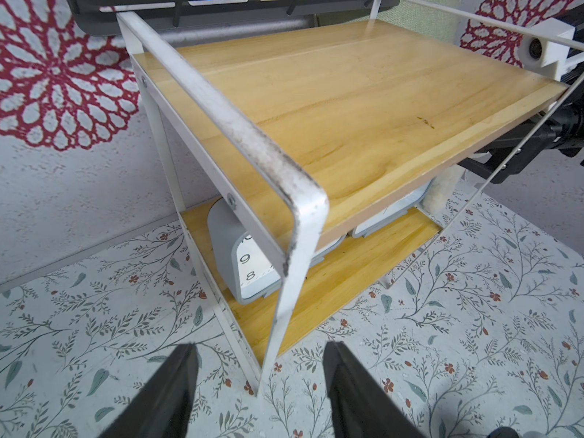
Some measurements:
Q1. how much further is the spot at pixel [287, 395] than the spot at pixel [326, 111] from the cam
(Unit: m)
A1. Estimated 0.189 m.

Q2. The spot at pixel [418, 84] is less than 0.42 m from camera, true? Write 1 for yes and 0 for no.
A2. 1

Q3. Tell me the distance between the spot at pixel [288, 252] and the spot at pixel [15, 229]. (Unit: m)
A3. Roughly 0.515 m.

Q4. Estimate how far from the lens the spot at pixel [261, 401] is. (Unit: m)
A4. I'd estimate 0.328 m.

